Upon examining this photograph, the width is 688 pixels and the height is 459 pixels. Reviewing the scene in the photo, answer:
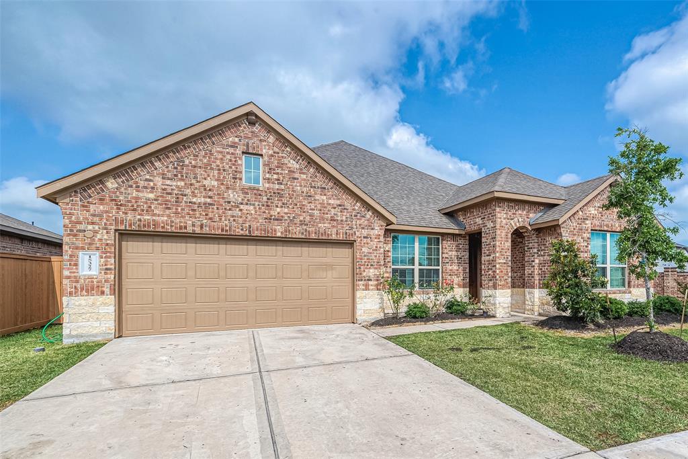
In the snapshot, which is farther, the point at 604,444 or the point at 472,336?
the point at 472,336

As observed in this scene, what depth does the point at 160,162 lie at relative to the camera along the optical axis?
8133 millimetres

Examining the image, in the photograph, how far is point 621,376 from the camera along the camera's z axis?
5281mm

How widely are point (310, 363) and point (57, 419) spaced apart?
345 centimetres

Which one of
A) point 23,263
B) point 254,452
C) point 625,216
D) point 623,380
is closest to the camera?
point 254,452

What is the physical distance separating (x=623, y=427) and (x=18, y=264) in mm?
13303

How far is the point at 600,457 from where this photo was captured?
296cm

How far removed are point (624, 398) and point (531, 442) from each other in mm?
2217

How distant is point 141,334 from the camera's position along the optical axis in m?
7.92

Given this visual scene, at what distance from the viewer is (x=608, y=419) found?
3762 mm

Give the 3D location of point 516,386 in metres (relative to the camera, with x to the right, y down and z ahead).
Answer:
(2.57, 2.34, 4.77)

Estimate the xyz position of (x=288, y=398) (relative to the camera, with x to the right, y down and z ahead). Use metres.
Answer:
(-0.75, 2.29, 4.32)

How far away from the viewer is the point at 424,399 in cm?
433

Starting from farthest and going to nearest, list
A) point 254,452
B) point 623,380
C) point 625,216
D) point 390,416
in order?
point 625,216 → point 623,380 → point 390,416 → point 254,452

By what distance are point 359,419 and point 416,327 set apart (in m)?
5.94

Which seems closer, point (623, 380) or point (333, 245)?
point (623, 380)

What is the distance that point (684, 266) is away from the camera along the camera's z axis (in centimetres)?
728

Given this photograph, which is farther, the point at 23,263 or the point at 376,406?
the point at 23,263

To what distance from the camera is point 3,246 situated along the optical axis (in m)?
11.5

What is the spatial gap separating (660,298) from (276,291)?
13.6 meters

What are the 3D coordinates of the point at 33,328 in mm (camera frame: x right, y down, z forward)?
(-9167, 2920, 9453)

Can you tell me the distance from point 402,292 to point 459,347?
334cm

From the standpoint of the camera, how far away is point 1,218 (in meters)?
13.1
